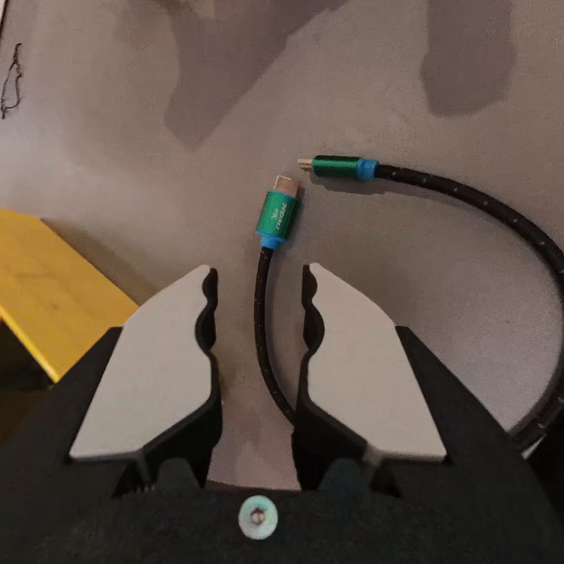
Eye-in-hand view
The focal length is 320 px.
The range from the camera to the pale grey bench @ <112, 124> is 0.271 m.
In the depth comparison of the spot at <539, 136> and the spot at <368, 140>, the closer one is the spot at <539, 136>.
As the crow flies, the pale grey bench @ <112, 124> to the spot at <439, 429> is 0.316 m.
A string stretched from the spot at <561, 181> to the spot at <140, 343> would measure 0.182 m.
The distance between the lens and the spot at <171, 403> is 0.068 m.
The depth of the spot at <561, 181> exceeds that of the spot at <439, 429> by 0.083 m.
